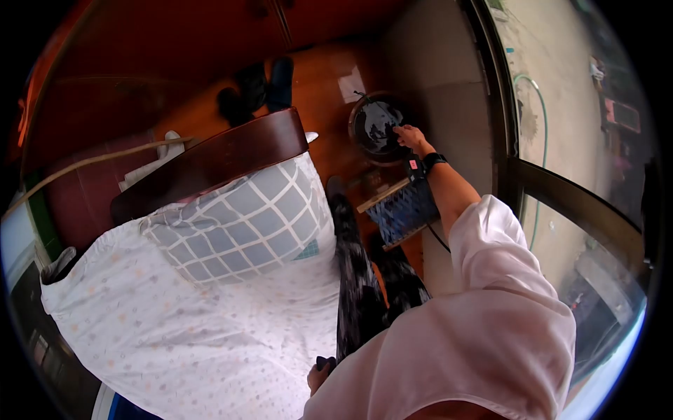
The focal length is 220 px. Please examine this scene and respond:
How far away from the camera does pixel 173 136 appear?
81.6 cm

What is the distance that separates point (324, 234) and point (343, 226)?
0.408 ft

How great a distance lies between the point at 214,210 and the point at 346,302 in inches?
16.32

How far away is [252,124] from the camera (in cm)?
38.2

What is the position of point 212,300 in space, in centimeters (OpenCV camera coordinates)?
(-44.5, 33.7, 68.3)

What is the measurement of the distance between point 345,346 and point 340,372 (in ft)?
0.686

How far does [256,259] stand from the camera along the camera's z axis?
0.566 meters

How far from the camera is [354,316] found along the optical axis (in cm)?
51.5

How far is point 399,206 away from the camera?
31.39 inches

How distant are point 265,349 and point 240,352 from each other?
162mm

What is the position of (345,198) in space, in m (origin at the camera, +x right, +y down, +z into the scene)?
(0.072, -0.065, 1.021)

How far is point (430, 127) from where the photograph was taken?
637 millimetres

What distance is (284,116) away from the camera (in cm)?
39.9

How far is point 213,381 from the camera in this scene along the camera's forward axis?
558 millimetres

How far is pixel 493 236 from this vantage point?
22.1 centimetres

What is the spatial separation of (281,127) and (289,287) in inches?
22.98

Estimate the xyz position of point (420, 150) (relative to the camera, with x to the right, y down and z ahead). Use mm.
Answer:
(204, -138, 443)

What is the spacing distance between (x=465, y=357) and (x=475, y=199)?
25.0cm
